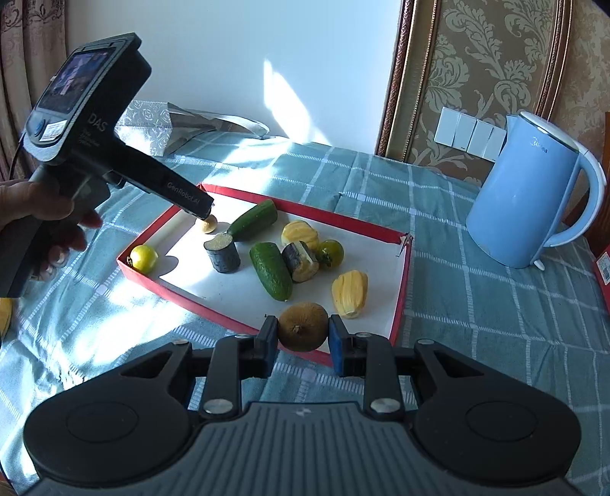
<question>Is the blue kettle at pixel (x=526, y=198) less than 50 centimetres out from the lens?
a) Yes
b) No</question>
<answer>a</answer>
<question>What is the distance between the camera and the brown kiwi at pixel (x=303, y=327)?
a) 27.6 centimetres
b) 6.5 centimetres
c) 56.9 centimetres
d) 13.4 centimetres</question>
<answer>d</answer>
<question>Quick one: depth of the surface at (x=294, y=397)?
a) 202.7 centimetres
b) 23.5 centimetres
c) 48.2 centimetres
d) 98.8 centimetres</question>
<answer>b</answer>
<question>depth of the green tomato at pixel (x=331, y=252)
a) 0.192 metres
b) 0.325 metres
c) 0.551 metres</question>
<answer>b</answer>
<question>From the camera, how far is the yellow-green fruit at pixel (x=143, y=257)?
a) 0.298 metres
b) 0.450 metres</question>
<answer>a</answer>
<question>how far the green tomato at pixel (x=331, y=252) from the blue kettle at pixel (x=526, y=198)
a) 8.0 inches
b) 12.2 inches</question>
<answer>b</answer>
